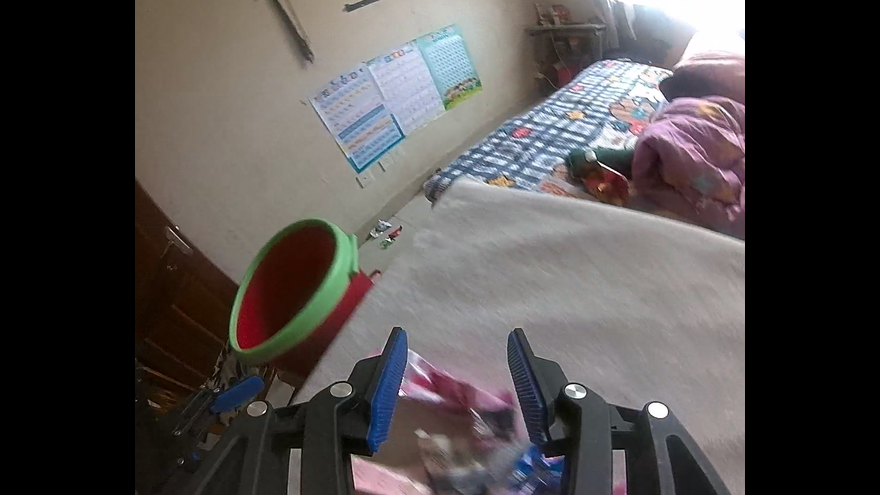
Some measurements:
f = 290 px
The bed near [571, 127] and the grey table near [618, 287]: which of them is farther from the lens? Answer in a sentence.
The more distant is the bed.
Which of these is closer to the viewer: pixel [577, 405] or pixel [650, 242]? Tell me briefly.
Closer: pixel [577, 405]
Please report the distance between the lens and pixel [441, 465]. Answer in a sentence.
It's about 155 millimetres away.
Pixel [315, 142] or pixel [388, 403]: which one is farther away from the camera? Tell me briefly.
Probably pixel [315, 142].
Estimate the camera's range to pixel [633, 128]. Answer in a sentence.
Pixel [633, 128] sits about 903 millimetres away.
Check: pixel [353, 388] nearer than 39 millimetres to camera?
nope
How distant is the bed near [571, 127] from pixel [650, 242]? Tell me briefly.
approx 985 millimetres
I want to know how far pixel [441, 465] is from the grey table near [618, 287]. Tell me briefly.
Around 213 millimetres, point to point.
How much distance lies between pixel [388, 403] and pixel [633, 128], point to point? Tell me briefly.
~1259 millimetres
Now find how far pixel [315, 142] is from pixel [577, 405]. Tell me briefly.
About 1667 millimetres, straight-line.
